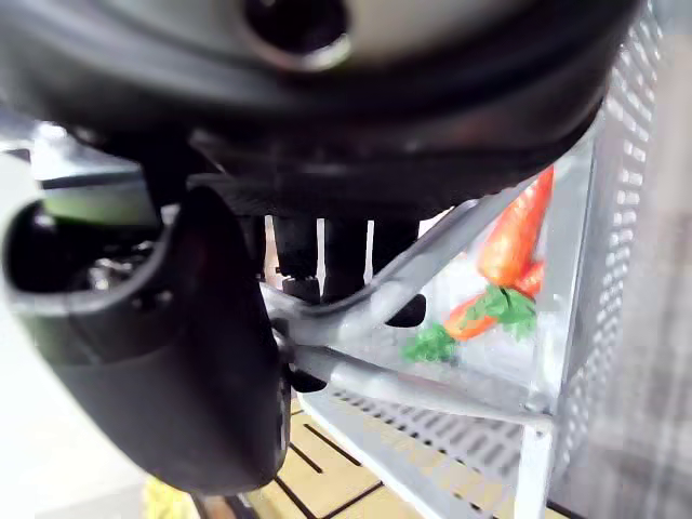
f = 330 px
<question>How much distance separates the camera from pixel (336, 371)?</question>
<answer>9.6 centimetres</answer>
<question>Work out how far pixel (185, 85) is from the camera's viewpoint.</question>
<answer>3.7 centimetres</answer>
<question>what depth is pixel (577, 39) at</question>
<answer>4.2 centimetres</answer>
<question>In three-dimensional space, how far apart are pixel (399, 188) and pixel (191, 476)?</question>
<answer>6.6 centimetres</answer>
